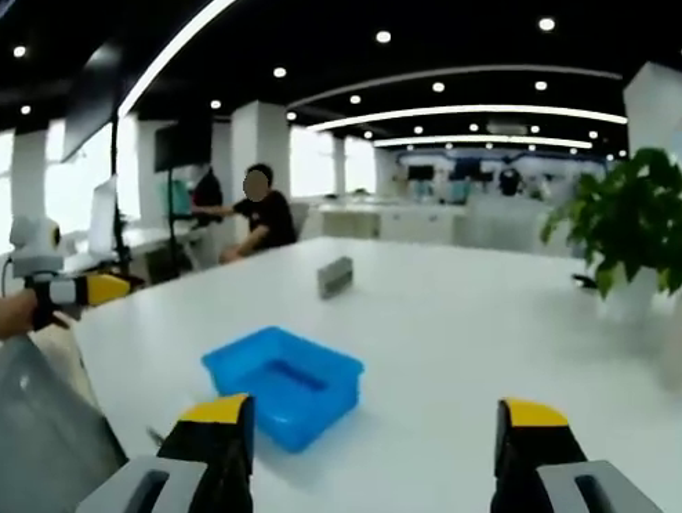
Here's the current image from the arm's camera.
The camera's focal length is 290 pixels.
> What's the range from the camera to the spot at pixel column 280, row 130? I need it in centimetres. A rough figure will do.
Depth: 404cm.
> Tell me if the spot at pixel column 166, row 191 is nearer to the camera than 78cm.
nope
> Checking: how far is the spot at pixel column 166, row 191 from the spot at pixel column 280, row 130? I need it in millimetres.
It comes to 2624mm.
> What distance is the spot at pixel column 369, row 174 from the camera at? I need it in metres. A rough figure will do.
Somewhere near 5.54m.
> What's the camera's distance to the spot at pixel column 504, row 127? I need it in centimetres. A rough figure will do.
432cm or so.
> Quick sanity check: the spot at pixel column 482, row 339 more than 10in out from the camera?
yep
